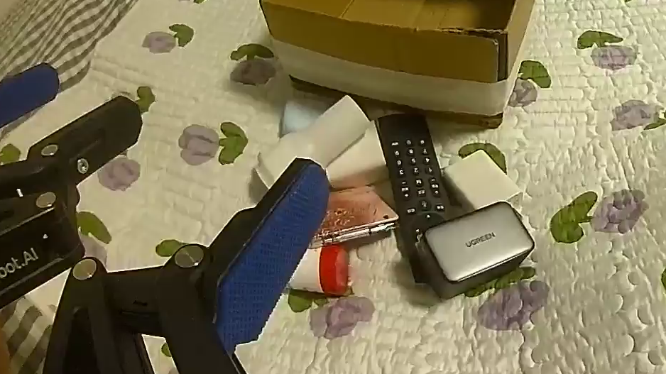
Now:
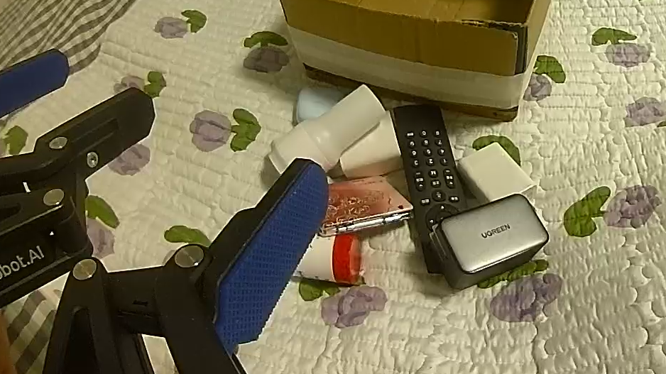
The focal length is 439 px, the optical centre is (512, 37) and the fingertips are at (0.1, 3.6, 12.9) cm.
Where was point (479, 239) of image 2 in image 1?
[464, 248]
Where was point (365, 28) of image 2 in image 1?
[348, 39]
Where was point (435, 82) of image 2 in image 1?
[418, 91]
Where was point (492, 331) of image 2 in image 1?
[479, 340]
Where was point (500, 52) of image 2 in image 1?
[481, 60]
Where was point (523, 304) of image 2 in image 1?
[510, 312]
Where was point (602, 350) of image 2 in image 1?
[588, 359]
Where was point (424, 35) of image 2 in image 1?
[405, 45]
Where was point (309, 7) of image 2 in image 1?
[293, 19]
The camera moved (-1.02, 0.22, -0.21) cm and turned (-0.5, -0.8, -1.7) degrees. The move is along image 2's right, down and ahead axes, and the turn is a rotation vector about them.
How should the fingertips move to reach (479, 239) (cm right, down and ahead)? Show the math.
Match in image 1: (464, 248)
Lens distortion: too large to triangulate
Depth by eye: about 25.3 cm
Right of the camera: about -2.1 cm
Down from the camera: about 12.6 cm
From the fingertips = (right, down, depth) - fingertips = (-2.1, 12.6, 25.3) - (0.1, 3.6, 12.9) = (-2.2, 9.0, 12.4) cm
Would closing now pinch that exact spot? no
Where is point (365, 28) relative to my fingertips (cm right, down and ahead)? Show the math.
Match in image 1: (348, 39)
Lens distortion: too large to triangulate
Depth by eye: about 32.9 cm
Right of the camera: about -11.5 cm
Down from the camera: about -0.7 cm
From the fingertips = (right, down, depth) - fingertips = (-11.5, -0.7, 32.9) - (0.1, 3.6, 12.9) = (-11.6, -4.3, 20.0) cm
Would closing now pinch that exact spot? no
